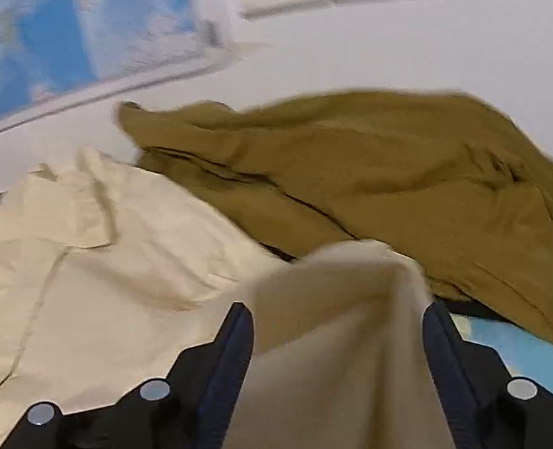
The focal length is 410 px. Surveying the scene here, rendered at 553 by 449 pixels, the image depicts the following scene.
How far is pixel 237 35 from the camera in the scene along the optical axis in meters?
0.377

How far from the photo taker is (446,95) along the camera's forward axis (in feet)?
1.239

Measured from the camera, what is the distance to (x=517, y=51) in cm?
33.6

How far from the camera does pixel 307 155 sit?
316 millimetres

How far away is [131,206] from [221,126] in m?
0.109

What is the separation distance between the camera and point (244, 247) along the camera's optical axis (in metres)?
0.294

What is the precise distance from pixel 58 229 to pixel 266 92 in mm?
264

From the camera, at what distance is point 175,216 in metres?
0.308

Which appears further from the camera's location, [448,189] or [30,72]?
[30,72]

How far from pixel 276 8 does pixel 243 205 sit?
198mm

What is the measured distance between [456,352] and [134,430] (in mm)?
71

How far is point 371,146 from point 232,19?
198mm

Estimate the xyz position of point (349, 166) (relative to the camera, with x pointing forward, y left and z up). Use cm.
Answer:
(29.3, -5.3, 4.3)

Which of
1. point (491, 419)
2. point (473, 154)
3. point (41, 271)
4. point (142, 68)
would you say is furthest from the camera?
point (142, 68)

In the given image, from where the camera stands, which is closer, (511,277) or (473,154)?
(511,277)

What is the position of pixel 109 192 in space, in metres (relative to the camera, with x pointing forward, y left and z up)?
(0.368, 0.161, 0.030)

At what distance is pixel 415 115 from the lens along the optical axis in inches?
13.86

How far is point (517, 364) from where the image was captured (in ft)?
0.651

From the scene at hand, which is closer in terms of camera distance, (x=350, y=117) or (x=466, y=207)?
(x=466, y=207)

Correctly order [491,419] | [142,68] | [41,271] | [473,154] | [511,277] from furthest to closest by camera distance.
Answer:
1. [142,68]
2. [41,271]
3. [473,154]
4. [511,277]
5. [491,419]

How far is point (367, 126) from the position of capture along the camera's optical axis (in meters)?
0.328

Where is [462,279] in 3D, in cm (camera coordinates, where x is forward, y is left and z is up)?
(22.7, -11.2, -3.4)

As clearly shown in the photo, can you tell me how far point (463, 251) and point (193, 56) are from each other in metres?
0.323
